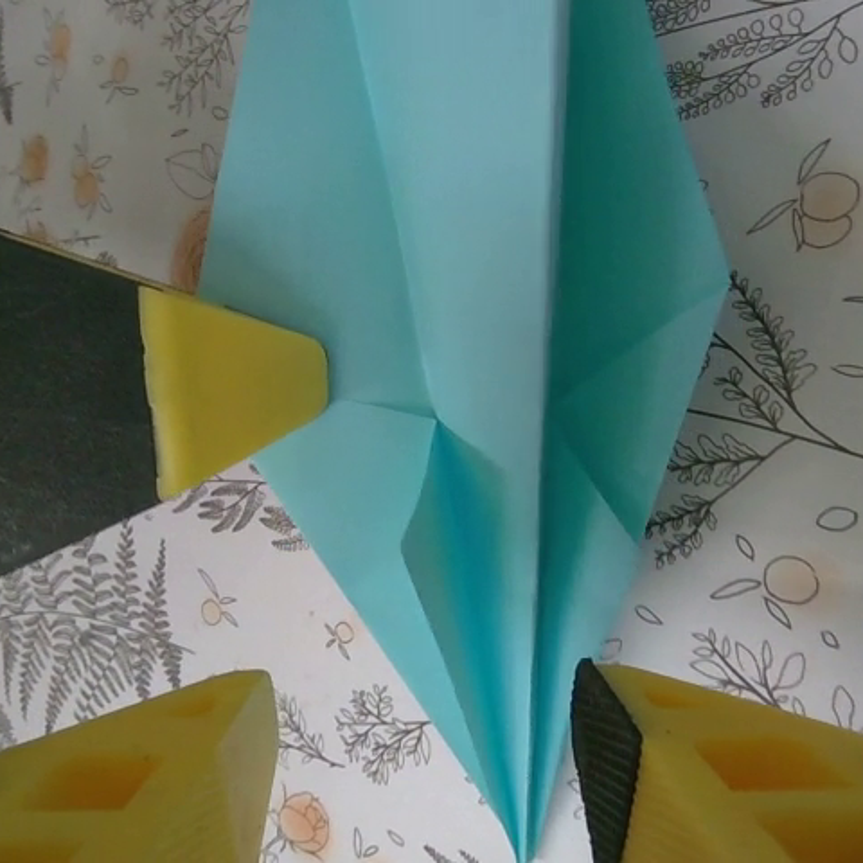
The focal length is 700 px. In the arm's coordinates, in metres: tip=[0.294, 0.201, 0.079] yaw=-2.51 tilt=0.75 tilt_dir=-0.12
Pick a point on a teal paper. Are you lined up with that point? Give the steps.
Teal paper: at (461, 198)
Spot straight below the gripper: (570, 625)
Offset right in the image ≈ -0.010 m
Offset up in the image ≈ 0.078 m
Image right, in the arm's axes = (cos(yaw), sin(yaw)) = (cos(-2.51), sin(-2.51)) = (-0.807, -0.590)
Image up, in the arm's axes = (-sin(yaw), cos(yaw)) = (0.590, -0.807)
Move = offset right · image right + offset up · image up = -0.010 · (-0.807, -0.590) + 0.078 · (0.590, -0.807) = (0.054, -0.057) m
New position = tip + move = (0.294, 0.201) + (0.054, -0.057) = (0.348, 0.144) m
Distance to move = √(0.054² + (-0.057)²) = 0.079 m
Lined up (within 0.02 m)? 0.079 ≥ 0.02, so no
